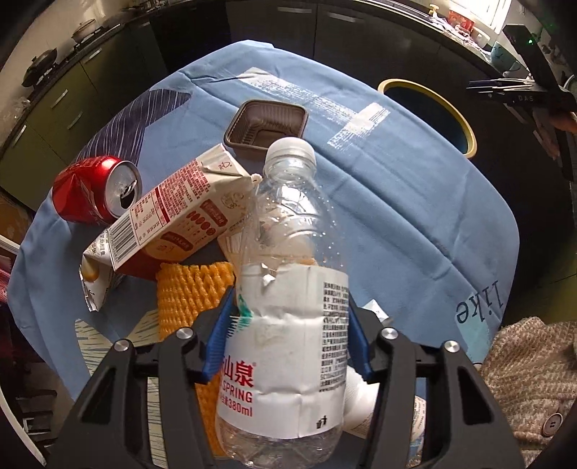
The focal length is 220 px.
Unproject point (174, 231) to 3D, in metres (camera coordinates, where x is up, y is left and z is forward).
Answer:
(0.004, 0.073, 0.132)

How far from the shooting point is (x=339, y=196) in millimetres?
194

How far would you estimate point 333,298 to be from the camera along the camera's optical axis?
8.7 centimetres

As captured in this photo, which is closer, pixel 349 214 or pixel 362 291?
pixel 362 291

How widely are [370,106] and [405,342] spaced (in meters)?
0.28

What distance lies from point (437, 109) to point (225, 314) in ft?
1.89

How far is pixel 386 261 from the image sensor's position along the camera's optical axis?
0.17 meters

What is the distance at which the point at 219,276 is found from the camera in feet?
0.43

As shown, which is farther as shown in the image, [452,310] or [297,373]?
[452,310]

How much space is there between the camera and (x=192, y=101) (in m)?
0.24

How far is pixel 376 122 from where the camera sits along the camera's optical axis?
0.755ft

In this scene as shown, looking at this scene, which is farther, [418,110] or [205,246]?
[418,110]

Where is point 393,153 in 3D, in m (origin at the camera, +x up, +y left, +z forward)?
(0.092, -0.119, 0.213)

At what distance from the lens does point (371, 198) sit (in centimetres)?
19.4

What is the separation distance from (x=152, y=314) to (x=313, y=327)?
0.15m

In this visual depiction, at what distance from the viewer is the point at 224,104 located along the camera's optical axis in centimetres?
23.8

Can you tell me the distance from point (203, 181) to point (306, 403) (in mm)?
130

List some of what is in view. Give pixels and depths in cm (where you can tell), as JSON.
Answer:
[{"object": "clear plastic water bottle", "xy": [288, 289]}, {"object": "brown plastic tray", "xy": [266, 126], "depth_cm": 21.5}, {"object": "orange foam net", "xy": [190, 289]}, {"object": "milk carton", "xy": [172, 224], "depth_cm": 12.6}, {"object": "blue tablecloth", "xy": [396, 202], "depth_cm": 19.3}, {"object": "knitted sleeve", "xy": [530, 379]}]
